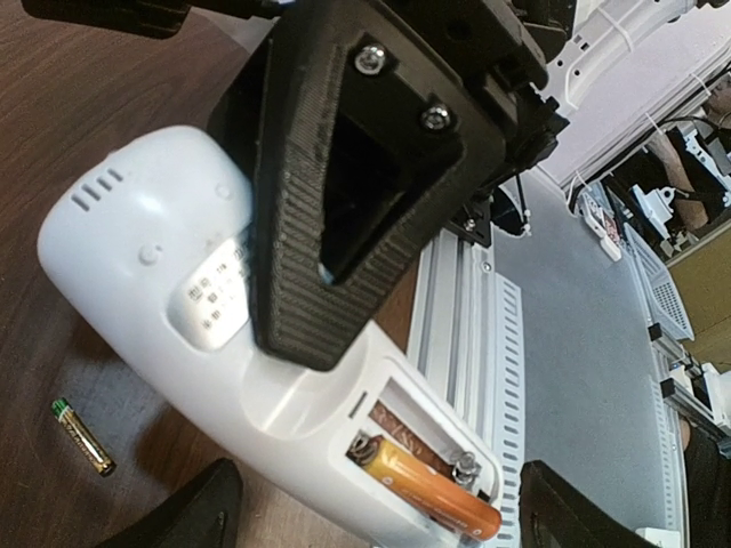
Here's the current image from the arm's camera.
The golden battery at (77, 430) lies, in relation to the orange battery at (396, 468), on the left side of it in the image.
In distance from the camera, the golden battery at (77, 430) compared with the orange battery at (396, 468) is farther.
